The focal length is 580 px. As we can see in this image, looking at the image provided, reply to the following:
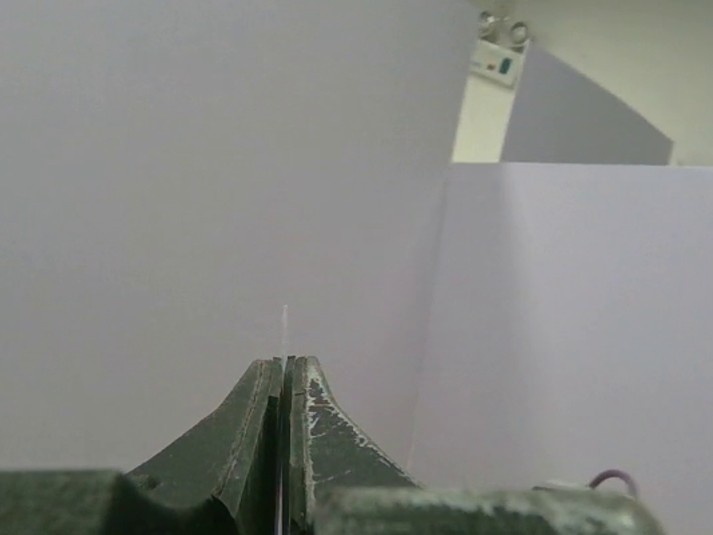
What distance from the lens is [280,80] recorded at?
760mm

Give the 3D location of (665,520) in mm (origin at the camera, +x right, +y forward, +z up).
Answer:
(445, 853, -367)

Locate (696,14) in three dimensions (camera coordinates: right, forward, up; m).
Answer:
(1.192, 2.095, 0.893)

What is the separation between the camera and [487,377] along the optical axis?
1.035m

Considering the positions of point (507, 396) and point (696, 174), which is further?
point (507, 396)

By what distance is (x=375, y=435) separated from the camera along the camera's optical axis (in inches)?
40.88

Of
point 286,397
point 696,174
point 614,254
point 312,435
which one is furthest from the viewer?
point 614,254

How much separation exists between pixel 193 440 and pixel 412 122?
0.952 metres

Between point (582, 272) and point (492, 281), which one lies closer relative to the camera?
point (582, 272)

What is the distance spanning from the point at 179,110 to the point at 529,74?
2.771 feet

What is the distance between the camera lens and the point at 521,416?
994mm

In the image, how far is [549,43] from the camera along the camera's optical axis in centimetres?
241.8

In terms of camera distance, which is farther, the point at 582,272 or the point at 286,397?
the point at 582,272

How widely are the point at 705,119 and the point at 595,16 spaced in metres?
0.597

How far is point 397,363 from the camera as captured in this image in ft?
3.481

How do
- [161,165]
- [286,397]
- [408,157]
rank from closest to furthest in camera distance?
[286,397] < [161,165] < [408,157]

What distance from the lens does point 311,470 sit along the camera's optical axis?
0.078 meters

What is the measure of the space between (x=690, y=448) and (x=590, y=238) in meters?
0.331

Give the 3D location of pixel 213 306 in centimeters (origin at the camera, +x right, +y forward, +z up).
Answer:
(-18.6, 73.2, -5.1)

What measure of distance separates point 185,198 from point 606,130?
4.179 feet

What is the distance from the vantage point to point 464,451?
1059mm

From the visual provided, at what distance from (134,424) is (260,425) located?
0.644 meters

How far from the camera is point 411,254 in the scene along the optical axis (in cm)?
104.8
